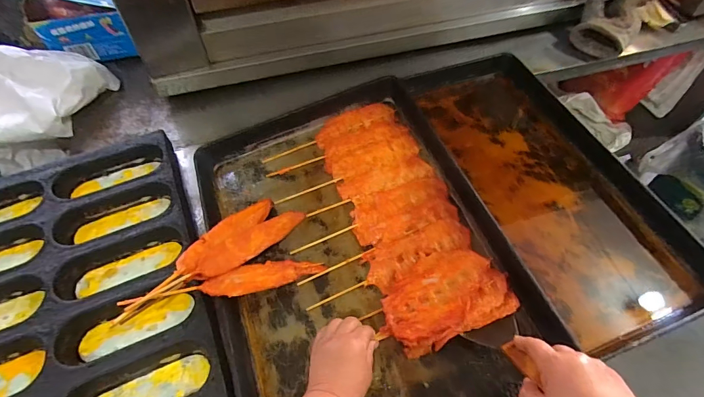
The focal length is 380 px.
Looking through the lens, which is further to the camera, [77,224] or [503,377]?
[77,224]

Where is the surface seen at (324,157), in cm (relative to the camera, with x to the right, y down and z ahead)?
(-5.0, -7.5, 69.3)

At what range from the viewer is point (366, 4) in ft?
3.025

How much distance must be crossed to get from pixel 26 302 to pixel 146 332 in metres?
0.195

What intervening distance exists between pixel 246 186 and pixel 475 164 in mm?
431

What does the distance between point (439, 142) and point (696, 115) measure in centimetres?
144.2

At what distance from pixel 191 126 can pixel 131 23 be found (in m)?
0.220

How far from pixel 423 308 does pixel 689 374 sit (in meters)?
1.230

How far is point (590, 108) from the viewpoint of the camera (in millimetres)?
1444

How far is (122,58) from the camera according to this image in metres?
0.933

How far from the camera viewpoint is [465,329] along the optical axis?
1.586 feet

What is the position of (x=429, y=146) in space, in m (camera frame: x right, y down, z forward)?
(0.131, -0.088, 0.643)

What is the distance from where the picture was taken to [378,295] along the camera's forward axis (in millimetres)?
552

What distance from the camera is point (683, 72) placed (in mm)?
1384

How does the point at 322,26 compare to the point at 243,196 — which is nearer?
the point at 243,196

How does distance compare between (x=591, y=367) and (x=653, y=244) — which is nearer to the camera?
(x=591, y=367)

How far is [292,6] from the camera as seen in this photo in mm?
871

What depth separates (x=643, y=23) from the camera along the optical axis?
1.027m

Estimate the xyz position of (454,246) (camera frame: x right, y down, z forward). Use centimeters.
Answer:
(15.2, 7.2, 56.4)

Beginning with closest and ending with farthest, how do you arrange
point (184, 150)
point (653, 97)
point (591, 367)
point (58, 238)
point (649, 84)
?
1. point (591, 367)
2. point (58, 238)
3. point (184, 150)
4. point (649, 84)
5. point (653, 97)

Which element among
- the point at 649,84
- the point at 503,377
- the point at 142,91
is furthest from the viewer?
the point at 649,84

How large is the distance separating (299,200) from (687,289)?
62.9 centimetres

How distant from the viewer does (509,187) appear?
0.700 metres
